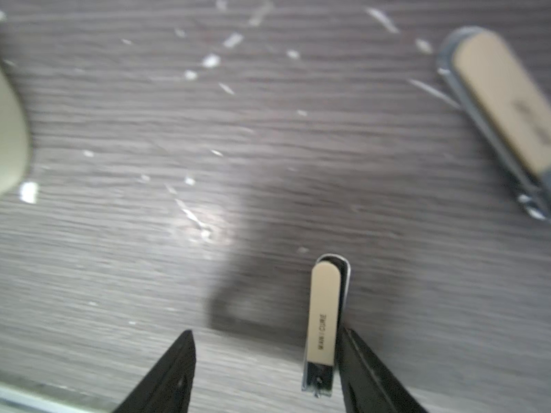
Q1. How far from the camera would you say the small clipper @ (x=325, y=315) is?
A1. Approx. 8.5 centimeters.

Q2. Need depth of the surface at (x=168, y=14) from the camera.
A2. Approx. 7.3 centimeters.

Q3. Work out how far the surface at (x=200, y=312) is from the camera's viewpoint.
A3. Approx. 10.4 centimeters.

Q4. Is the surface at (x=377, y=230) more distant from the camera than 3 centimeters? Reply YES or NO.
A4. YES.

